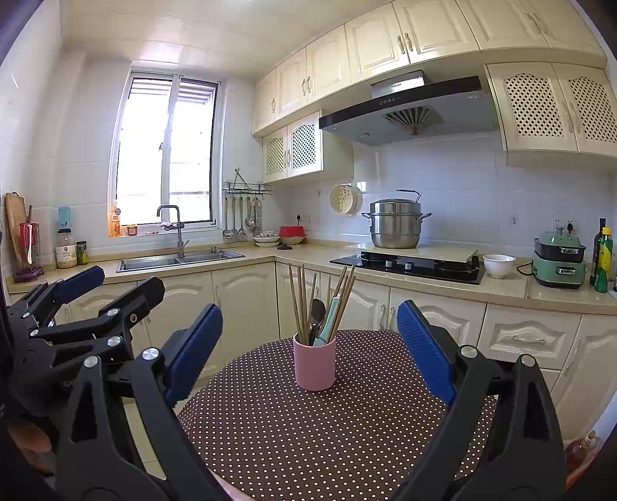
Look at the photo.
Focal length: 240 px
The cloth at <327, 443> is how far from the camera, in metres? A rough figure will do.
0.27 m.
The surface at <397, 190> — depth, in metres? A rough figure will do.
1.38 m.
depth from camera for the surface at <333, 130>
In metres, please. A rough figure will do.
1.16 m.
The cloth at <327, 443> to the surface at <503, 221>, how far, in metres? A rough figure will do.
1.23 m.
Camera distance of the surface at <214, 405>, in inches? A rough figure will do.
13 in.
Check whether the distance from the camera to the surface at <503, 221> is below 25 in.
Nope.
